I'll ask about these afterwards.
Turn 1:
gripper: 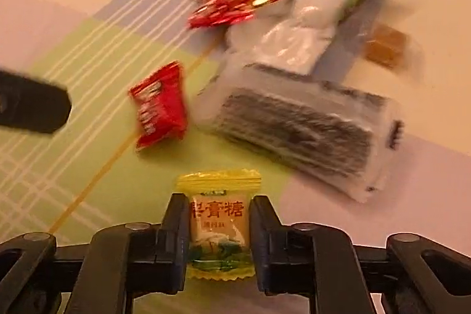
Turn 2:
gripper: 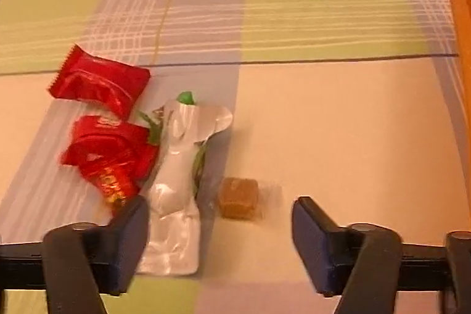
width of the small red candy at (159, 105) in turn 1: 21 millimetres
